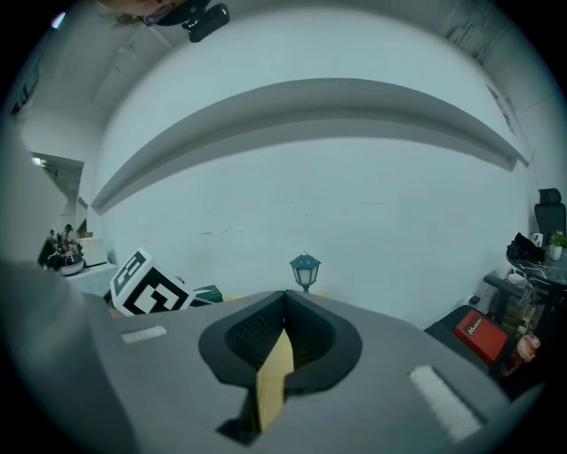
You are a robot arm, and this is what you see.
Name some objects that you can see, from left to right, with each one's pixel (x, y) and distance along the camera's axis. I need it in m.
- dark green object: [211, 293], 0.343 m
- teal lantern: [305, 267], 0.311 m

